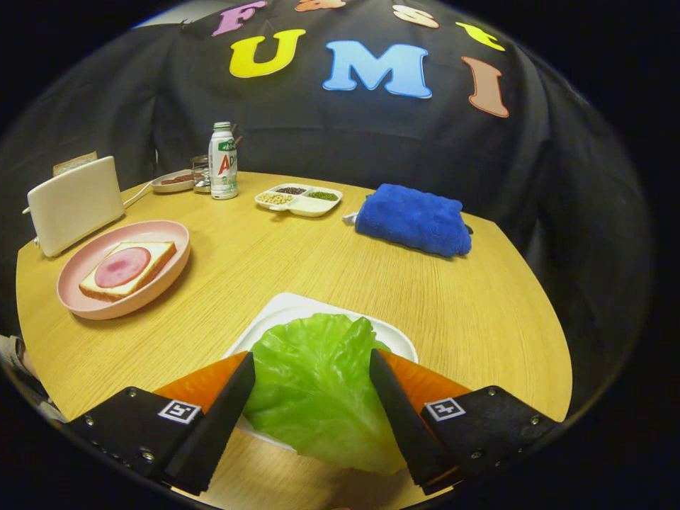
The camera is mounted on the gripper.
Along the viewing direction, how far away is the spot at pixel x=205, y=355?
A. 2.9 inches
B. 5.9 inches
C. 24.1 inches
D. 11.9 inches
B

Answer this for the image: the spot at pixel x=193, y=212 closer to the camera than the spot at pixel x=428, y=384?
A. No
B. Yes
A

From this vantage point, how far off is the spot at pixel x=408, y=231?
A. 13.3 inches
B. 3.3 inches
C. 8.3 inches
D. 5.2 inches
A

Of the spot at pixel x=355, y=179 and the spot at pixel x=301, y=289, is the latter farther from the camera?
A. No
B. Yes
A

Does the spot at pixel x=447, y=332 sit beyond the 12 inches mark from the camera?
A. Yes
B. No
B

